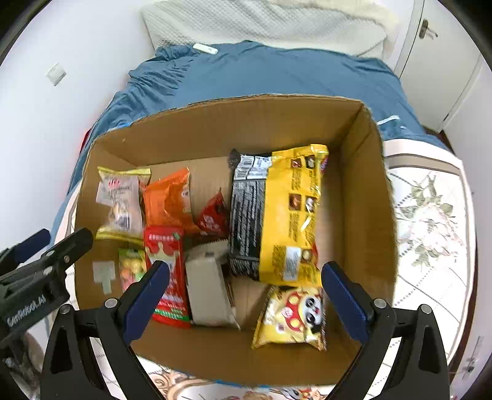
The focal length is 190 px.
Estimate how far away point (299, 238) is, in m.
0.196
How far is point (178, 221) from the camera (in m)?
0.229
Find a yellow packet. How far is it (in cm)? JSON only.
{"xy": [292, 189], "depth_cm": 20.4}
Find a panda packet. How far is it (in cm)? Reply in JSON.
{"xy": [292, 315], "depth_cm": 18.2}
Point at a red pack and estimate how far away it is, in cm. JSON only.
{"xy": [212, 221], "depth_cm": 22.6}
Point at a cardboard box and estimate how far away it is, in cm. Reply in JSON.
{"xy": [197, 136], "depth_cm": 21.5}
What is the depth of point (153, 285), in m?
0.089
